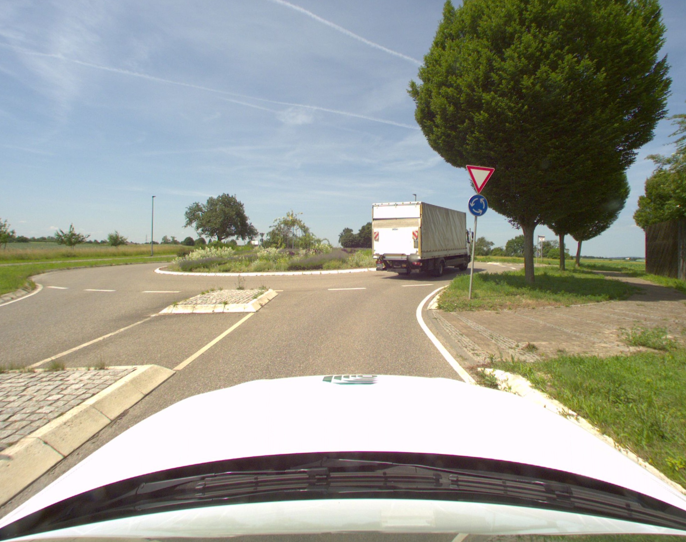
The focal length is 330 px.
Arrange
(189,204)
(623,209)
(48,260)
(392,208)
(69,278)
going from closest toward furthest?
(392,208), (69,278), (623,209), (48,260), (189,204)

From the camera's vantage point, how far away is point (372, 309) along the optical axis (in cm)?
859

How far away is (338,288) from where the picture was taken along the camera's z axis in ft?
41.8

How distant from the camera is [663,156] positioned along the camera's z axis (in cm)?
1393

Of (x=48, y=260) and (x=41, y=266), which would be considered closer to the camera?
(x=41, y=266)

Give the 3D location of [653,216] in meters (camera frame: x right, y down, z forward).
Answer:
(24.99, -4.32, 26.49)

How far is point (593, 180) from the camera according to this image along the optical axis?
928 centimetres

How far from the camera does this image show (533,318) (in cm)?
730

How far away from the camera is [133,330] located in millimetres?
6552

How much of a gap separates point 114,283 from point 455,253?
1764cm

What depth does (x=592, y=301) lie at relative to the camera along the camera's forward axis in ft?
30.2

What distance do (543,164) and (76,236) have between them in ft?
162

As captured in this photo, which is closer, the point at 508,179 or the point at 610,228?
the point at 508,179

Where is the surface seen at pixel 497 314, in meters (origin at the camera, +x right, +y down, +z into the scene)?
(3.60, 0.97, 7.84)

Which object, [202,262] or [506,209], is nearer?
[506,209]

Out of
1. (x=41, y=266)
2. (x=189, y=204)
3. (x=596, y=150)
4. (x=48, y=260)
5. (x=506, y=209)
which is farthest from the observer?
(x=189, y=204)

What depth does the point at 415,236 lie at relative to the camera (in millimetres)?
14963

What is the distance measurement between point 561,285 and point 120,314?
13561mm

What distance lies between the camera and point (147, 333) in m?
6.29

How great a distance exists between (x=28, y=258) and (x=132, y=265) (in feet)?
28.1

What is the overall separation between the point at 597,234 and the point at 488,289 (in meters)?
19.0

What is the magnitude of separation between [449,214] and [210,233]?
63.1m

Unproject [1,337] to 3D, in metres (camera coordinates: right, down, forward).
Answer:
(-6.09, 1.16, 6.12)
